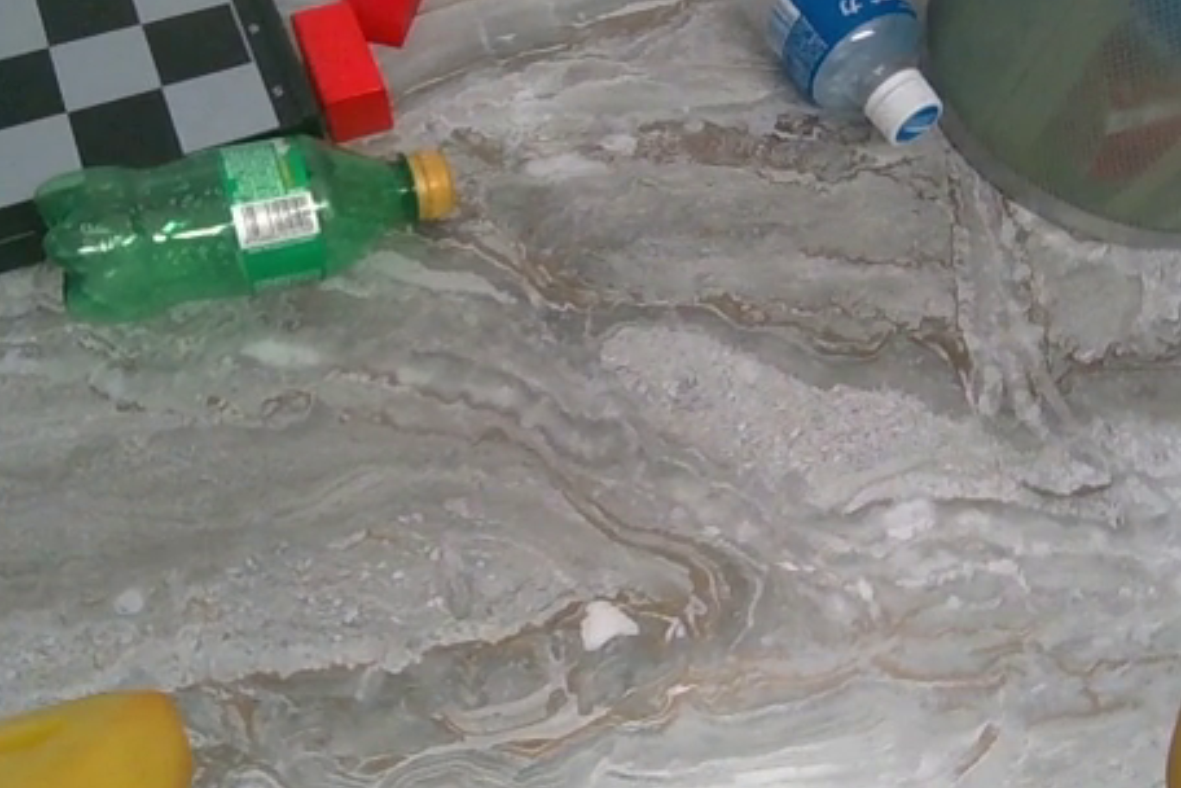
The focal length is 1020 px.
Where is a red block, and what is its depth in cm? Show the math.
Position in the image: (345, 76)
Edge pixels: (321, 7), (365, 132)
Size in pixels = √((365 - 321)² + (132 - 7)²) = 133 px
Real size ≈ 6.4 cm
Distance = focal length · real size / size in pixels = 1020 · 6.4 / 133 = 49.1 cm
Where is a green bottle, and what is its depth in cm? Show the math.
Position in the image: (247, 219)
Edge pixels: (48, 255), (454, 187)
Size in pixels = √((454 - 48)² + (255 - 187)²) = 412 px
Real size ≈ 15.9 cm
Distance = focal length · real size / size in pixels = 1020 · 15.9 / 412 = 39.4 cm
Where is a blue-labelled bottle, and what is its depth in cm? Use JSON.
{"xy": [845, 37], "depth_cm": 47.1}
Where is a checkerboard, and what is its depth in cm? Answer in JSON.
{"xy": [11, 45], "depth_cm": 44.5}
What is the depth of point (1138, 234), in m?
0.489
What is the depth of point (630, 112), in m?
0.510
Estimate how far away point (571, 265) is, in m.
0.466
